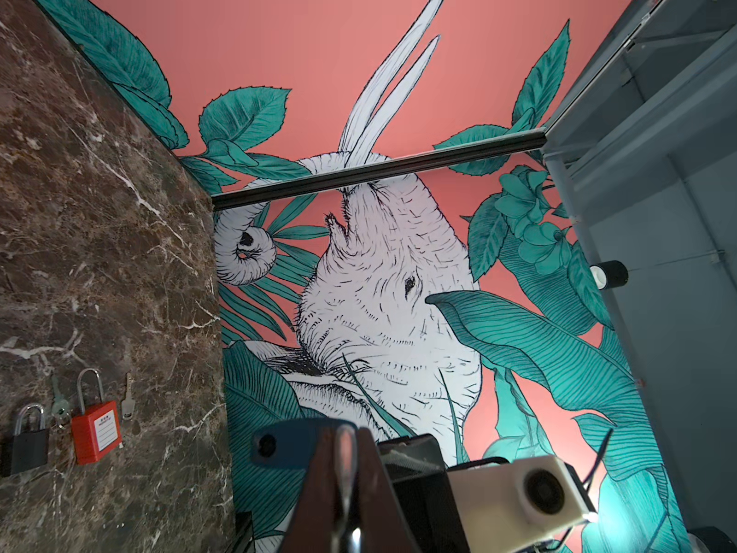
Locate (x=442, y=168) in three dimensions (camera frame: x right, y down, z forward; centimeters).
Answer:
(20.9, -29.3, 91.0)

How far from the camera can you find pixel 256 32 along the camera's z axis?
471mm

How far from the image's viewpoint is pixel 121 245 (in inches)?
16.04

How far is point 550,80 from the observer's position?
749 millimetres

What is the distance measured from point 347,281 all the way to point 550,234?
0.558 meters

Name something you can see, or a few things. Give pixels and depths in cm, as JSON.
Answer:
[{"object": "loose metal key", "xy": [128, 400], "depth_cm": 37.5}, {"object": "black padlock", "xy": [24, 445], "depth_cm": 24.0}, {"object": "white label", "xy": [104, 436], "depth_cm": 31.1}]

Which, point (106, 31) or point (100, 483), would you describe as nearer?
point (100, 483)

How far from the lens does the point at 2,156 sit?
0.853 ft

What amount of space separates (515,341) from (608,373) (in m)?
0.218

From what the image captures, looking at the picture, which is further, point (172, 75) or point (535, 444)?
point (535, 444)

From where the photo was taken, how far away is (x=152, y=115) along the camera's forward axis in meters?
0.545

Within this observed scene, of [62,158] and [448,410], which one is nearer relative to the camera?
[62,158]

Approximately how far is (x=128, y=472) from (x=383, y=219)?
2.331 ft

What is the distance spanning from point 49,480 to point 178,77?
1.802ft

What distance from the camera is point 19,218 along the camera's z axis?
269 mm

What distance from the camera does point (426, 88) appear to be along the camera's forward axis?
670 millimetres

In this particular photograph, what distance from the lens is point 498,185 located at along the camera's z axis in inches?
35.57

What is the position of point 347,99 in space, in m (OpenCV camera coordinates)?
(-0.048, -0.351, 0.644)
